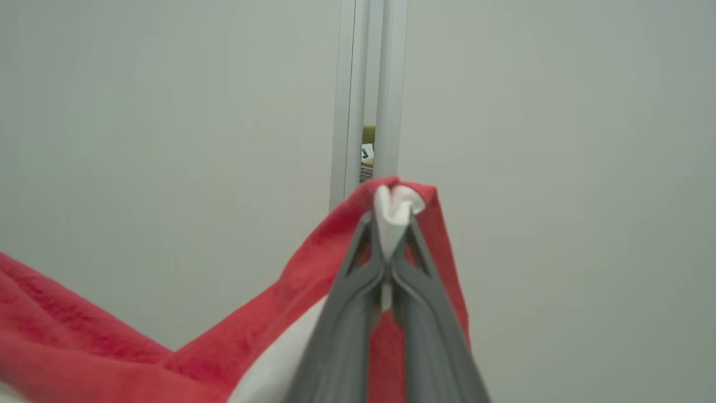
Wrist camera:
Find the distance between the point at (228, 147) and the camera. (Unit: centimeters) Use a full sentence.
The point at (228, 147) sits 49.4 centimeters from the camera.
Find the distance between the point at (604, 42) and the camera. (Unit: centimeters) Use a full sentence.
The point at (604, 42) sits 40.3 centimeters from the camera.
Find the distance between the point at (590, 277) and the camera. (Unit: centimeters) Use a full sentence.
The point at (590, 277) sits 40.2 centimeters from the camera.
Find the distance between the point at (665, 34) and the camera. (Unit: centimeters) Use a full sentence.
The point at (665, 34) sits 39.0 centimeters from the camera.
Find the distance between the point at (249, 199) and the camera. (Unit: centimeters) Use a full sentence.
The point at (249, 199) sits 48.7 centimeters from the camera.
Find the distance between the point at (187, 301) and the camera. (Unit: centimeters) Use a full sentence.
The point at (187, 301) sits 49.8 centimeters from the camera.
